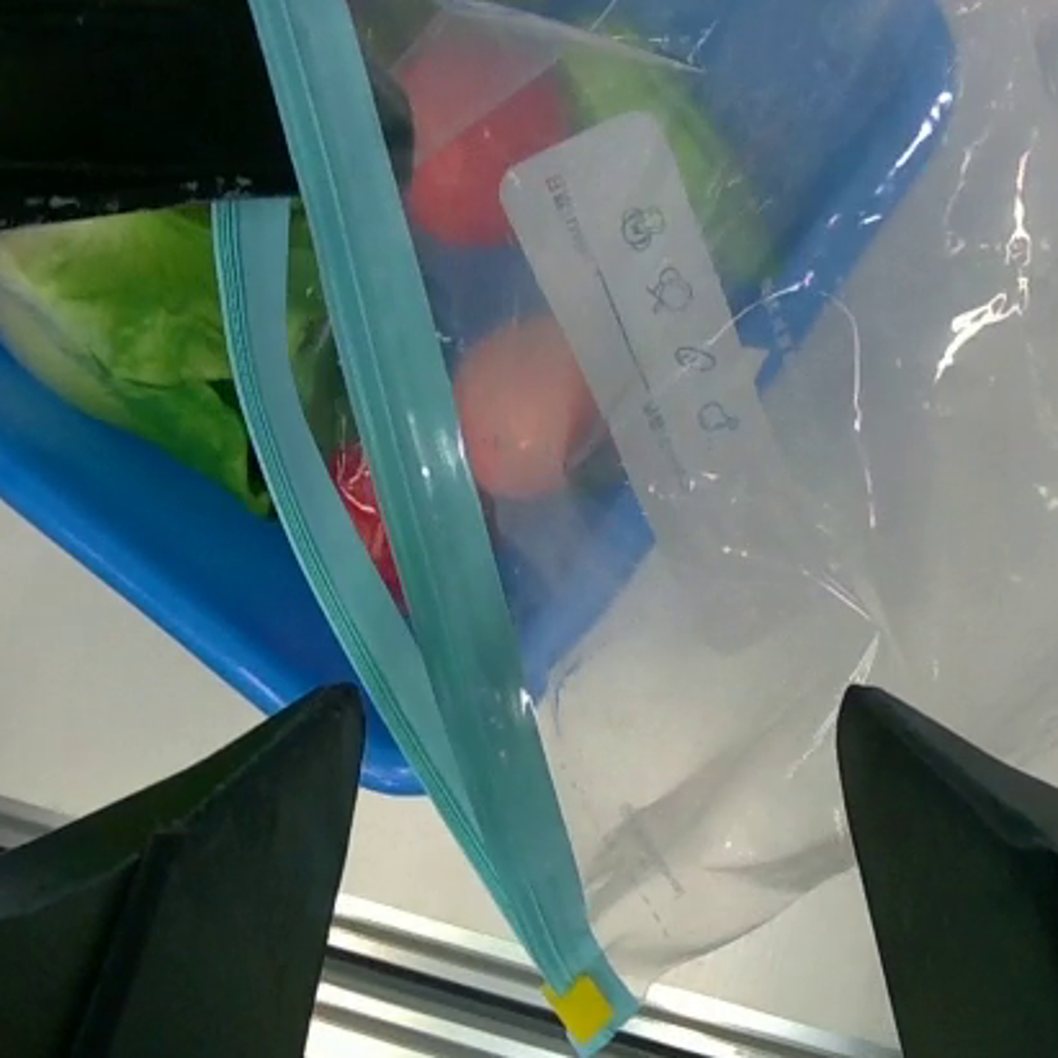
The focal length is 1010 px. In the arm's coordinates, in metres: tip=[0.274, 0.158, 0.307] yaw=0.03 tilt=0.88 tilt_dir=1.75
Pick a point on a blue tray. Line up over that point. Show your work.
Blue tray: at (212, 570)
Going straight down, the gripper lands at: (728, 614)
Gap right in the image ~ -0.182 m
Gap up in the image ~ 0.021 m
Image right, in the arm's axes = (cos(yaw), sin(yaw)) = (cos(0.03), sin(0.03)) = (1.000, 0.030)
Image up, in the arm's axes = (-sin(yaw), cos(yaw)) = (-0.030, 1.000)
Move = gap right * image right + gap up * image up = -0.182 * (1.000, 0.030) + 0.021 * (-0.030, 1.000) = (-0.183, 0.016) m
Goal = tip + move = (0.274, 0.158) + (-0.183, 0.016) = (0.091, 0.174) m
Distance to move = sqrt((-0.183)**2 + 0.016**2) = 0.184 m
Lined up to begin with (within 0.02 m)? 0.184 >= 0.02, so no
